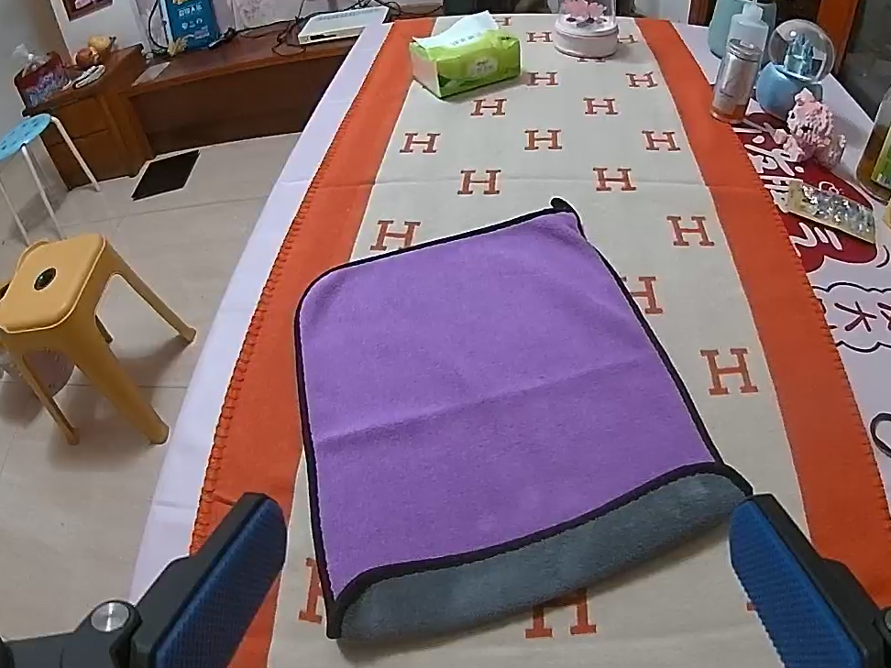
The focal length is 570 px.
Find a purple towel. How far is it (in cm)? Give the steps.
Pixel: (507, 444)
Endpoints: (310, 476), (670, 365)
Span in pixels = √((670 - 310)² + (476 - 365)²) = 377 px
True span ≈ 29.2 cm
Distance from the camera = focal length · true span / span in pixels = 570 · 29.2 / 377 = 44.1 cm
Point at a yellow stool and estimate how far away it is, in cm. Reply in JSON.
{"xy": [49, 308], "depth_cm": 93.1}
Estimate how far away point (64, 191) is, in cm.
200.0
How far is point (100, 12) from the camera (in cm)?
173.3
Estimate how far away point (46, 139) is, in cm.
177.6
